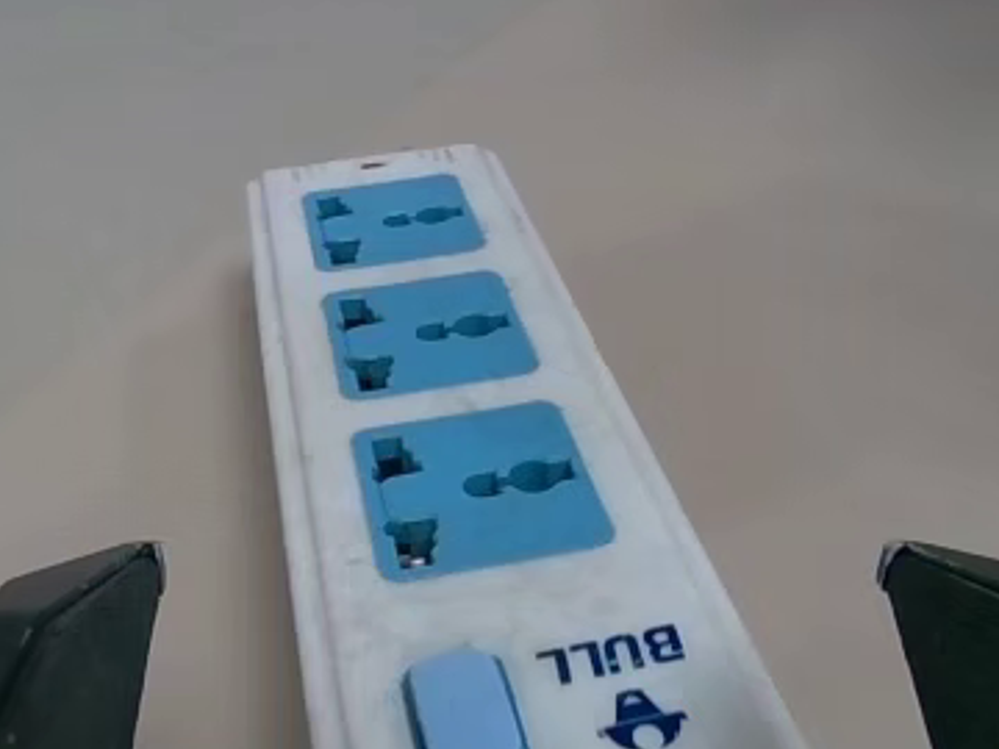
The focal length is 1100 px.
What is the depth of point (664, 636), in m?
0.131
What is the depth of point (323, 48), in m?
0.385
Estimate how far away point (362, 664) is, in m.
0.131
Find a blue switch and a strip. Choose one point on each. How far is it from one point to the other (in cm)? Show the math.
Blue switch: pixel (467, 725), depth: about 12.0 cm
Strip: pixel (473, 528), depth: about 14.8 cm
Offset in the image plane: about 2.1 cm
Depth offset = 14.8 - 12.0 = 2.8 cm
Total distance = sqrt(offset in the image plane^2 + depth offset^2) = sqrt(2.1^2 + 2.8^2) = 3.5 cm
